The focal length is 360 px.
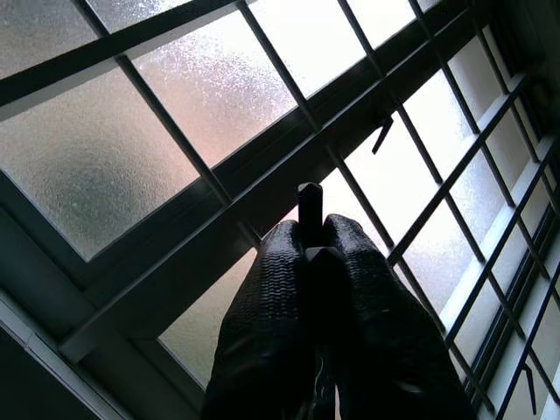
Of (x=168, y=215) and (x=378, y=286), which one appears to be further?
(x=168, y=215)

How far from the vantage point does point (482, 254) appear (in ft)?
2.337

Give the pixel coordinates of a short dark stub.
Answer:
[311,211]

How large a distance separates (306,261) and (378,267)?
0.014 m

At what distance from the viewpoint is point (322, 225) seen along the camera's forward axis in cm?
9.6

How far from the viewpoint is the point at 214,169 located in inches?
16.82

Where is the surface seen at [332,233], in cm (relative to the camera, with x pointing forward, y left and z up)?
(8.9, -1.3, -0.7)

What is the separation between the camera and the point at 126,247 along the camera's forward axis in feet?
1.181

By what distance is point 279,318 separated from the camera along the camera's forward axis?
2.31 inches

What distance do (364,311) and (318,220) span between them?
35 millimetres

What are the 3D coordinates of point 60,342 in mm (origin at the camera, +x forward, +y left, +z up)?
(315, 190, -118)

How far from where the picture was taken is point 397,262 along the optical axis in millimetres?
559

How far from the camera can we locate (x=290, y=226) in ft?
0.308

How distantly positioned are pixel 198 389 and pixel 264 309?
1.207 feet

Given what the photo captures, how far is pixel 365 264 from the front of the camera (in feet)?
0.232

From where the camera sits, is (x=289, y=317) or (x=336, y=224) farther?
(x=336, y=224)

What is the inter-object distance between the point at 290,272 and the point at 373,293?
0.051 feet

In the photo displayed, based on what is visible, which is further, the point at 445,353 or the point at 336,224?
the point at 336,224
